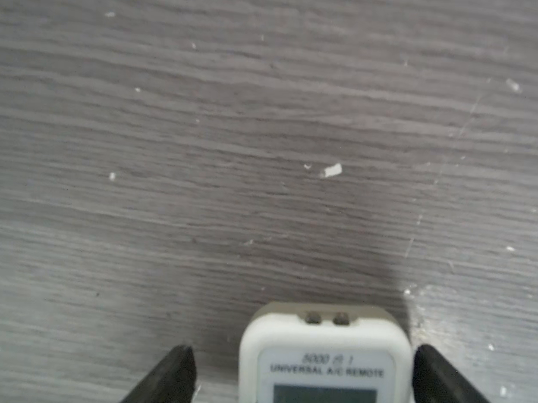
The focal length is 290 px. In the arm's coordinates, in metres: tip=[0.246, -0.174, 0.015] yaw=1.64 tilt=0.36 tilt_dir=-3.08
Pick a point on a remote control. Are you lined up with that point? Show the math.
Remote control: pixel (325, 399)
Going straight down, the gripper lands at: (296, 366)
Error right in the image: about 0.008 m
Error up in the image: about -0.002 m
Image right, in the arm's axes = (cos(yaw), sin(yaw)) = (cos(1.64), sin(1.64)) = (-0.069, 0.998)
Image up, in the arm's axes = (-sin(yaw), cos(yaw)) = (-0.998, -0.069)
Move = error right * image right + error up * image up = 0.008 * (-0.069, 0.998) + (-0.002) * (-0.998, -0.069) = (0.001, 0.008) m
Target = tip + move = (0.246, -0.174) + (0.001, 0.008) = (0.247, -0.166) m
Length of the move = sqrt(0.001^2 + 0.008^2) = 0.008 m
Lined up (within 0.02 m)? 0.008 < 0.02, so yes
